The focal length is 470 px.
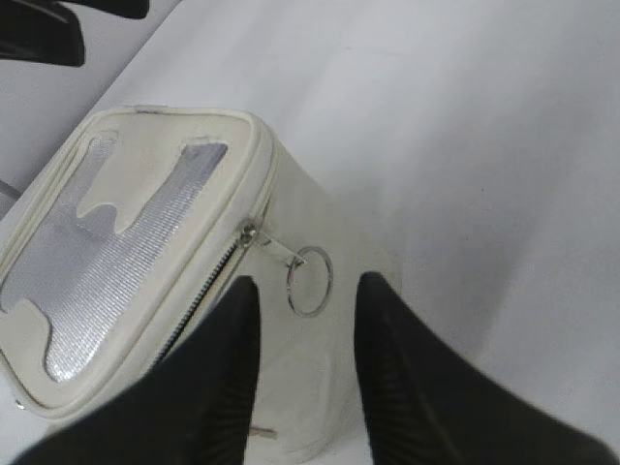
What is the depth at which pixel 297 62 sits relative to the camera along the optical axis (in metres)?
0.425

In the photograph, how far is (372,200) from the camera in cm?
31.2

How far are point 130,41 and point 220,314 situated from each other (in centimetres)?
61.3

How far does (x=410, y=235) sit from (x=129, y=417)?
0.773ft

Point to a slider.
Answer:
(250, 233)

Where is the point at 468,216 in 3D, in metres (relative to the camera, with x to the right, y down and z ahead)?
(0.089, 0.001, 0.271)

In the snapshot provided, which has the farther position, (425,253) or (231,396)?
(425,253)

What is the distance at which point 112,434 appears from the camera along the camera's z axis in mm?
61

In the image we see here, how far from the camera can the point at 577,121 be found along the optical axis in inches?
10.32

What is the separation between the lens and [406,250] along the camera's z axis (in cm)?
28.2

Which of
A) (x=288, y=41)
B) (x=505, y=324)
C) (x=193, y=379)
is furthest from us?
(x=288, y=41)

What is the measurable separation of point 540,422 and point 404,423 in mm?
19

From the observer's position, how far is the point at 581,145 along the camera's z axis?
25.5 cm

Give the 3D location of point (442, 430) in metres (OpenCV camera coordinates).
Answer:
(0.016, 0.027, 0.060)

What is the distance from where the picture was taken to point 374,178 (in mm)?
319

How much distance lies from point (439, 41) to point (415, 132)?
7.8cm

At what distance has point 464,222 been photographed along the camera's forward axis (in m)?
0.271

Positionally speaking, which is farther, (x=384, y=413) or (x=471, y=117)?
(x=471, y=117)
